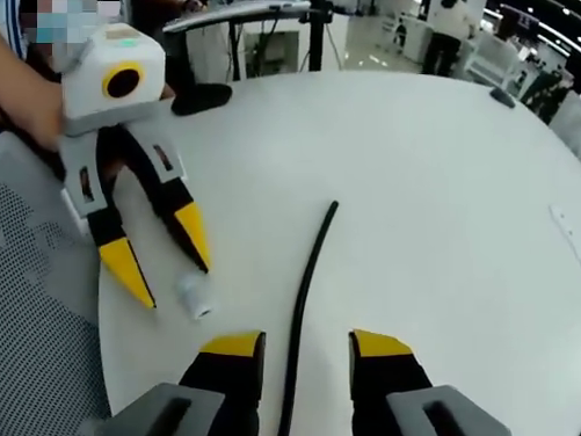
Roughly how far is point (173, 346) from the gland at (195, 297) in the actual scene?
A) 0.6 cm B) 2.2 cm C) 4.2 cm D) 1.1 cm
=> C
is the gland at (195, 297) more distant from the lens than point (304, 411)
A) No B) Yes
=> B
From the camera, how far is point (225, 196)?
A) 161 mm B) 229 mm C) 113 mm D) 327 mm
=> B
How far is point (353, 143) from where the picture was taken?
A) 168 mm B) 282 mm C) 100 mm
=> B
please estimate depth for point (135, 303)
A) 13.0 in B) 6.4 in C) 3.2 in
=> B
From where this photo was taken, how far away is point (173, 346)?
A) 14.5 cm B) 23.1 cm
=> A
